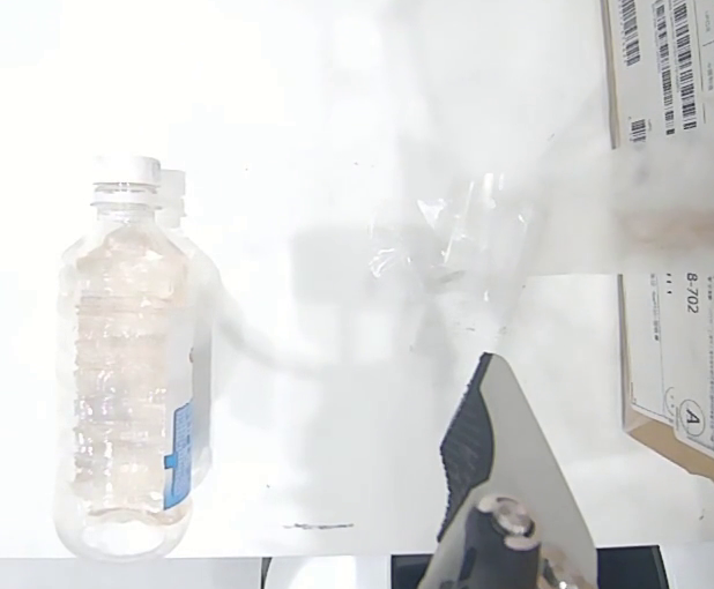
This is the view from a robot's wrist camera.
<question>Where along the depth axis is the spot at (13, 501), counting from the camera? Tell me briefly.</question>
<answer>Maybe 0.271 m.</answer>
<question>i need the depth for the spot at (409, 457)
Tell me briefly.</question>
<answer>Somewhere near 0.303 m.</answer>
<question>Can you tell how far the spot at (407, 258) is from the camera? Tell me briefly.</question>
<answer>0.289 m from the camera.</answer>
